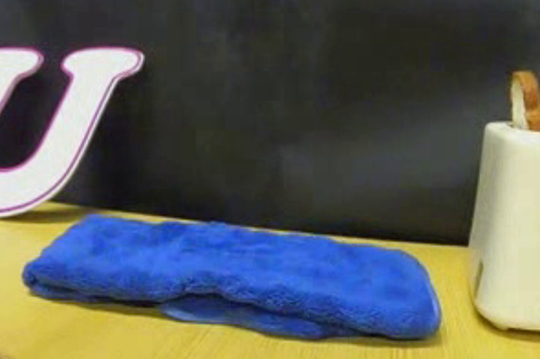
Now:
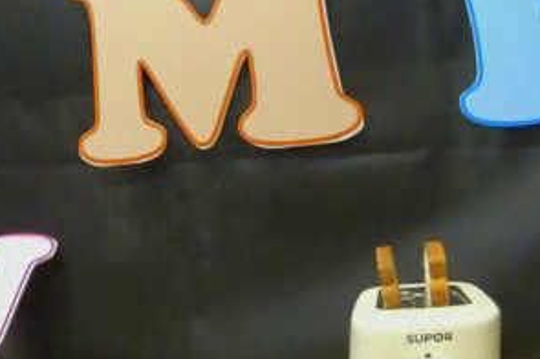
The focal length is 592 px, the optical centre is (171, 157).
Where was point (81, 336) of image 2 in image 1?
[162, 167]
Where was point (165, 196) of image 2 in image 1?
[271, 11]
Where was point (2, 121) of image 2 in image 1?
out of view
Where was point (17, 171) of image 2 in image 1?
out of view
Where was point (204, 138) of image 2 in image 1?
out of view
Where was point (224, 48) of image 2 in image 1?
out of view
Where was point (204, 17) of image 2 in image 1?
out of view
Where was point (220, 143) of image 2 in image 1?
out of view
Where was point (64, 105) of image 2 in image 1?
out of view
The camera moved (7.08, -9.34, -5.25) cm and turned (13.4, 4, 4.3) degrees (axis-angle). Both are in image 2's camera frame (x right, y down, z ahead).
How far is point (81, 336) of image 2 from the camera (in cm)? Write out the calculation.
In image 1: (162, 167)
Lens distortion: too large to triangulate
Depth by eye: about 80.3 cm
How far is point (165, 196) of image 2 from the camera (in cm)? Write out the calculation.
In image 1: (271, 11)
Lens distortion: too large to triangulate
Depth by eye: about 76.4 cm
